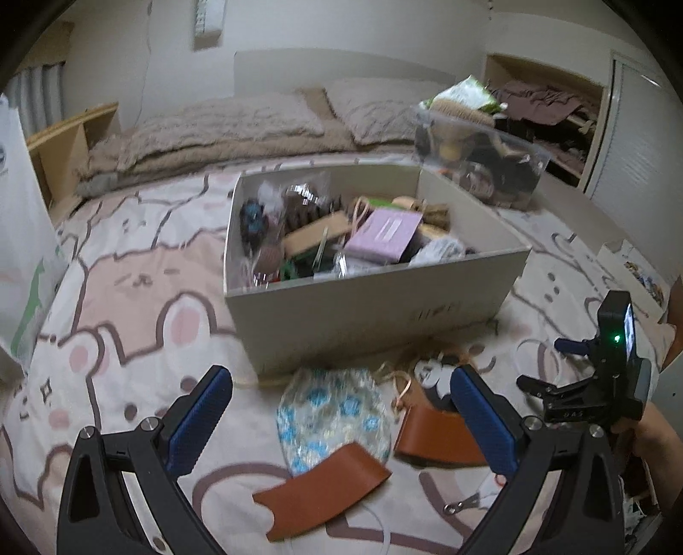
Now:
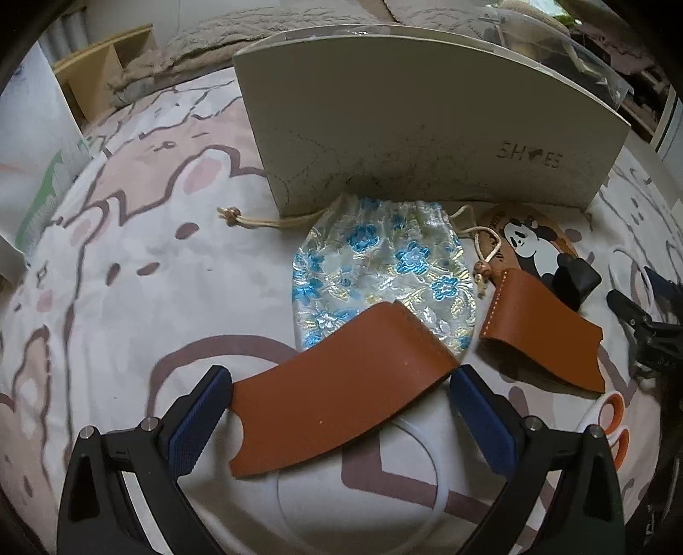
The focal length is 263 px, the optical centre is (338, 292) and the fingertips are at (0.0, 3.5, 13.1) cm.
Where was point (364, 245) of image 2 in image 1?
[318, 402]
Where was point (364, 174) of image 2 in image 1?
[313, 352]
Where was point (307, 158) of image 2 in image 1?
[276, 346]
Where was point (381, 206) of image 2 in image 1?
[327, 375]
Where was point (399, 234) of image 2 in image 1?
[340, 391]
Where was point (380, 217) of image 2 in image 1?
[327, 383]
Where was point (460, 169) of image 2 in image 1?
[380, 336]
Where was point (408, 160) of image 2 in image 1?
[342, 340]
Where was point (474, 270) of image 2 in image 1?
[391, 405]
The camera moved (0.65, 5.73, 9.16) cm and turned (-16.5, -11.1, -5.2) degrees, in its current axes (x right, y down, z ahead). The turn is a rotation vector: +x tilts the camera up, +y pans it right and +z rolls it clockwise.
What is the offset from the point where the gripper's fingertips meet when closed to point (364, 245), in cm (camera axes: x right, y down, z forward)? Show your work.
In image 1: (318, 402)
Lens distortion: too large to triangulate
Depth by eye ≈ 14.7 cm
Right of the camera = (x - centre x) * depth / focal length = (364 - 338) * 14.7 / 263 = 1.5 cm
Down from the camera = (y - centre y) * depth / focal length = (245 - 292) * 14.7 / 263 = -2.6 cm
Offset = (right, down, depth) - fingertips = (1.5, -2.6, 14.7) - (0.0, 3.5, 13.1) = (1.5, -6.1, 1.6) cm
Between the fingers? no
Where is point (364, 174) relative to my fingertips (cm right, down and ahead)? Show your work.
In image 1: (313, 352)
Lens distortion: too large to triangulate
Depth by eye ≈ 14.8 cm
Right of the camera ≈ 1.5 cm
Down from the camera ≈ -7.2 cm
Offset = (right, down, depth) - fingertips = (1.5, -7.2, 14.8) - (0.0, 3.5, 13.1) = (1.5, -10.7, 1.7) cm
Between the fingers? no
